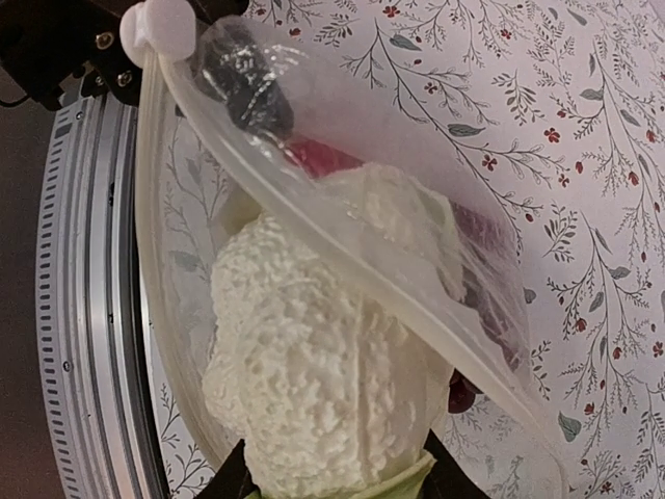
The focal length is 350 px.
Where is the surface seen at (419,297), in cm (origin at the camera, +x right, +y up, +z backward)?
(1.5, -0.9, -6.2)

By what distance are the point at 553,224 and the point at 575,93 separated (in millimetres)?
156

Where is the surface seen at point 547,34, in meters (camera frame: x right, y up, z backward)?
(0.242, 0.241, -0.301)

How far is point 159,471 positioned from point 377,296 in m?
0.320

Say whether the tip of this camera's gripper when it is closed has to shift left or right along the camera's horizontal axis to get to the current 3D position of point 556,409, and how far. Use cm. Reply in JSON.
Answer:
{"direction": "right", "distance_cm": 18.5}

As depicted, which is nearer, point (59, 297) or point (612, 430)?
point (612, 430)

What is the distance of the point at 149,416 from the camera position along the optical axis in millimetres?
263

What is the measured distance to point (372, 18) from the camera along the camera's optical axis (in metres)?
0.315

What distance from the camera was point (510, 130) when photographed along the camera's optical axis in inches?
11.10

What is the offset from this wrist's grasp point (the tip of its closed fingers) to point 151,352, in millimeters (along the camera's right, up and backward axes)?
(-160, -39, -176)

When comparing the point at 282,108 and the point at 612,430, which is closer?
the point at 282,108

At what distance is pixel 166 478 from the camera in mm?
250

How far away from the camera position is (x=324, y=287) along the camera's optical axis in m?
0.063

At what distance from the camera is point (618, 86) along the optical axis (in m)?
0.285

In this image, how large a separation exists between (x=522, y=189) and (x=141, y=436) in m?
0.401

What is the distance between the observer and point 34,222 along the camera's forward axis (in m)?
0.300

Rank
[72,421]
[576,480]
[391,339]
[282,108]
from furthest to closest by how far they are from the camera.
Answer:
[72,421], [576,480], [282,108], [391,339]

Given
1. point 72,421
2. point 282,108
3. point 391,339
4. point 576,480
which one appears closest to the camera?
point 391,339

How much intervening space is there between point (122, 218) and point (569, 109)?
452 millimetres

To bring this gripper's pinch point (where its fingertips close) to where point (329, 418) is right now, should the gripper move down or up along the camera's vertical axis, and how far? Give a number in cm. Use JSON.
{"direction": "up", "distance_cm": 2.5}

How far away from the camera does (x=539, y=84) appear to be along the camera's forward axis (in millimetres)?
289

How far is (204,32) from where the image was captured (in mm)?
67

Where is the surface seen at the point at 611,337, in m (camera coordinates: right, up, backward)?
(0.247, -0.080, -0.241)

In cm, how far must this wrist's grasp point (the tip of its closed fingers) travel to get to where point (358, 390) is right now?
5.0

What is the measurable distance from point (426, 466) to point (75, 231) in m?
0.369

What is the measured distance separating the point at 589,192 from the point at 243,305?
328mm

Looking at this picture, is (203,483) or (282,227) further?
(203,483)
